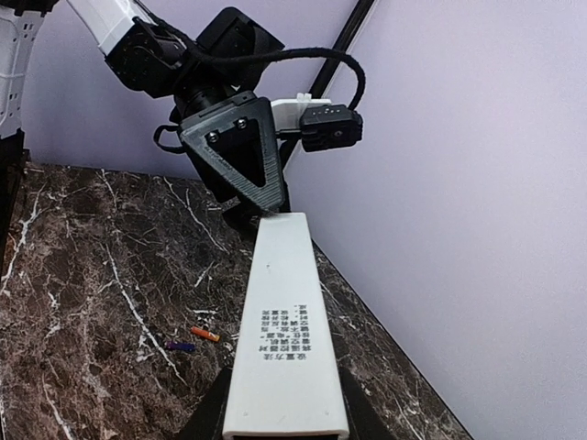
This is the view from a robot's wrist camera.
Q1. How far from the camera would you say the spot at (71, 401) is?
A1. 259 mm

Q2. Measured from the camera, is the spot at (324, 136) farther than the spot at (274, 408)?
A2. yep

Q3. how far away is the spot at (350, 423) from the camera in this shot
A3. 66 mm

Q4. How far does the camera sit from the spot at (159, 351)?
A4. 379 mm

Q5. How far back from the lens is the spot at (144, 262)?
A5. 500 mm

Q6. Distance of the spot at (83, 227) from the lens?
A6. 482 mm

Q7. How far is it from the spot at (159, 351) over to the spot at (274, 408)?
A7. 379 mm

